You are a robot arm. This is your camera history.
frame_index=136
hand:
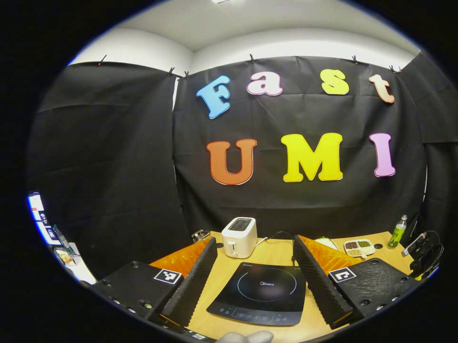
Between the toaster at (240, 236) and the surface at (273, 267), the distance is 8 inches.
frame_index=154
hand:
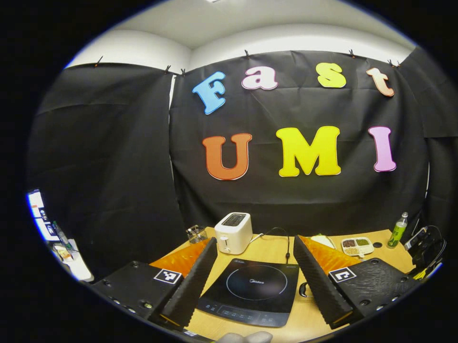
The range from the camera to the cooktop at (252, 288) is 14 inches.
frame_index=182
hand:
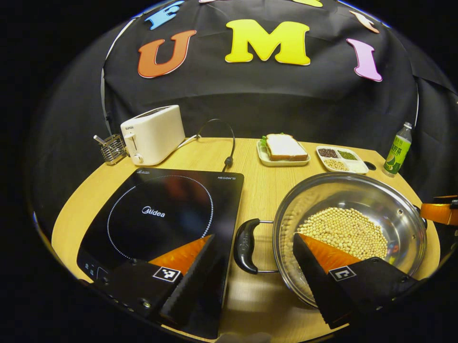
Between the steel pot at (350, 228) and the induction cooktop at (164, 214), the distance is 12 inches.
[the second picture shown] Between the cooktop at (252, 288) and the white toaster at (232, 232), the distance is 11 inches.
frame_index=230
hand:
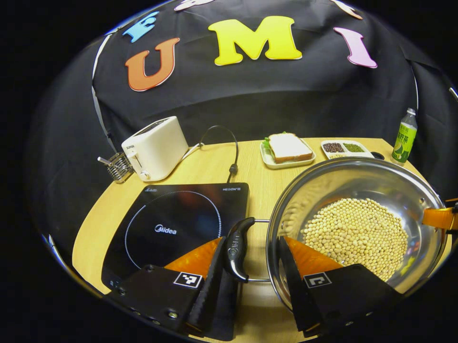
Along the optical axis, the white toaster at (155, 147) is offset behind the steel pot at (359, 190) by 9 inches.
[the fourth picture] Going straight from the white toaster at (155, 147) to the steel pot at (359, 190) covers 19 inches.
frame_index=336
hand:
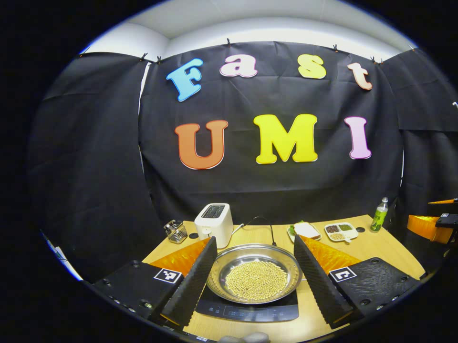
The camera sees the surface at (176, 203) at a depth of 37 inches.
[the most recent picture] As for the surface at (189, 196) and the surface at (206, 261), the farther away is the surface at (189, 196).
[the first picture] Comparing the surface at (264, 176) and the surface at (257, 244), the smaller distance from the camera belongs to the surface at (257, 244).
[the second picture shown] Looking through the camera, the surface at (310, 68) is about 26 inches away.
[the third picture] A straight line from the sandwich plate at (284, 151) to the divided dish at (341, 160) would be 7 inches long.
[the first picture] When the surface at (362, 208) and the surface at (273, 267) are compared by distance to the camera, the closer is the surface at (273, 267).
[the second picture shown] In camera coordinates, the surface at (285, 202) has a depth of 32 inches.
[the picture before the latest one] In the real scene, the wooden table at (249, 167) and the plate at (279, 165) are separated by 3 inches, point to point.
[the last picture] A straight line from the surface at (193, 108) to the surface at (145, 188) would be 25 inches long.
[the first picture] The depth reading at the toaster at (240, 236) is 23 inches.
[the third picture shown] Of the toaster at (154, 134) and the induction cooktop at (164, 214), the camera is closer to the induction cooktop.
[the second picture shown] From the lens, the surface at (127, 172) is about 31 inches away.
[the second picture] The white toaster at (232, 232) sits 23 inches from the camera.
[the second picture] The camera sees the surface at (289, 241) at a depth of 26 inches.
